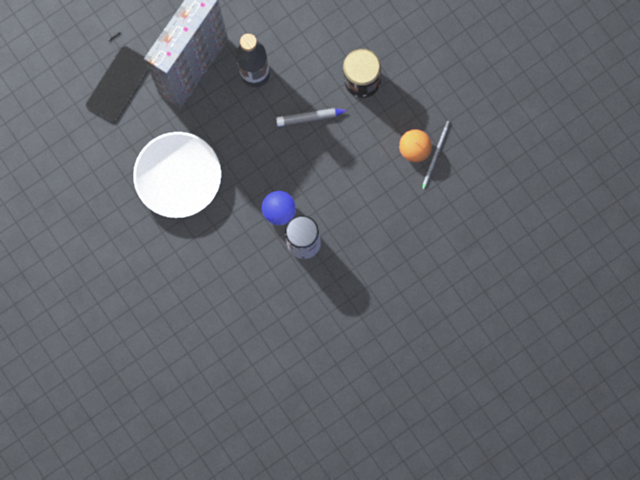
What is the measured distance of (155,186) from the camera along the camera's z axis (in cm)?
412.8

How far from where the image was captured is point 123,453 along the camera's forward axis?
4037 millimetres

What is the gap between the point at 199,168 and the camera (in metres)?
4.134

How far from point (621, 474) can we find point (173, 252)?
38.82 inches

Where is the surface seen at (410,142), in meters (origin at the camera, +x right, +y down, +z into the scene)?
(0.180, -0.193, 4.077)

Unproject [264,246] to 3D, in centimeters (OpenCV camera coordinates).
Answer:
(-11.1, 1.3, 410.6)

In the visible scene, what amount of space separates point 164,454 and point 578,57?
1152 mm

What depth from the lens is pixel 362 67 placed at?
4.054m

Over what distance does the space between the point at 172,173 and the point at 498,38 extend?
715mm

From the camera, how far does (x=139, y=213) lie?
4.125 m

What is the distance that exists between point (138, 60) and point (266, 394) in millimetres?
730

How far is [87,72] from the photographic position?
418.3cm

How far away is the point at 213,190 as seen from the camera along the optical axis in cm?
409.7

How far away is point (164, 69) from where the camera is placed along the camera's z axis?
12.785 feet

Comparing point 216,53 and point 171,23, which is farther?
point 216,53
